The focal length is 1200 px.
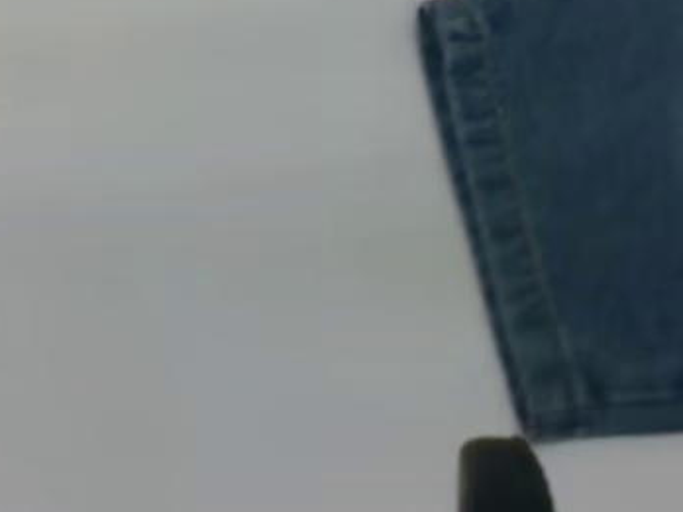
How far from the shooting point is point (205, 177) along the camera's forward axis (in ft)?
1.505

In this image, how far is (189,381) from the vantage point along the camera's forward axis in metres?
0.422

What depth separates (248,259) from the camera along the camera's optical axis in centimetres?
44.1

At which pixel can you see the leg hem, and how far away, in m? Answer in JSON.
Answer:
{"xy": [489, 208], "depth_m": 0.438}

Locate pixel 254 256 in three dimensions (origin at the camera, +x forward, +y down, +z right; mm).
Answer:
(441, 0, -32)

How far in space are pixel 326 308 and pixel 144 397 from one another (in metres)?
0.071

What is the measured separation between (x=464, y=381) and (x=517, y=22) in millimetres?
151

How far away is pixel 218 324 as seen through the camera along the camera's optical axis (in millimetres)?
430

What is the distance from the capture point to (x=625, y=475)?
1.280 ft

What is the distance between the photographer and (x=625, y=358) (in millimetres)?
404

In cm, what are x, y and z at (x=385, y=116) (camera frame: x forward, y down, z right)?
(46.3, -5.4, 1.7)

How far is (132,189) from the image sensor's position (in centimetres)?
46.0

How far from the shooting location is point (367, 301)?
1.404ft

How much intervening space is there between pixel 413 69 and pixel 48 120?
0.479 ft

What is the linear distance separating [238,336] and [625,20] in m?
0.194
